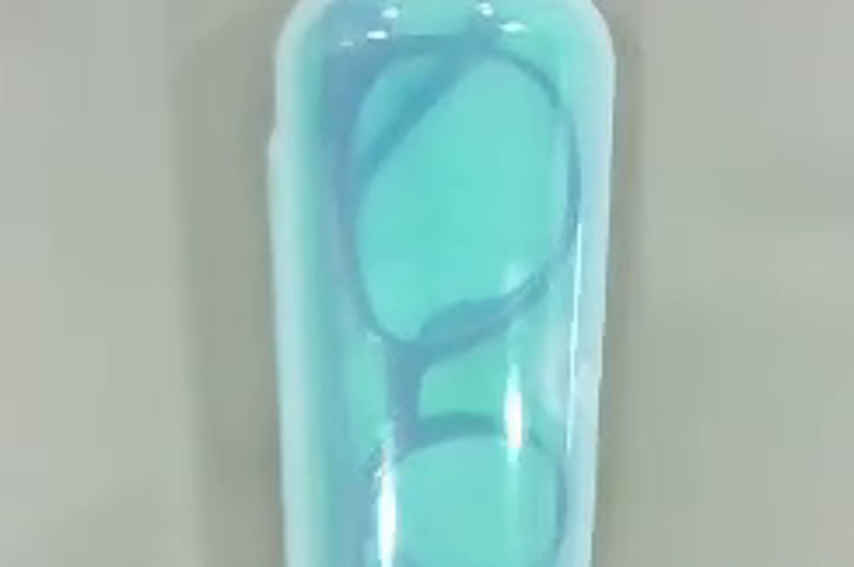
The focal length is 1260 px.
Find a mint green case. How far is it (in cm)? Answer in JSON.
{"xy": [442, 89], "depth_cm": 21.9}
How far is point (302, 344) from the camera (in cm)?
23.1
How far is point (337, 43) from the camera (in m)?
0.216
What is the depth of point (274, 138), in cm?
22.4
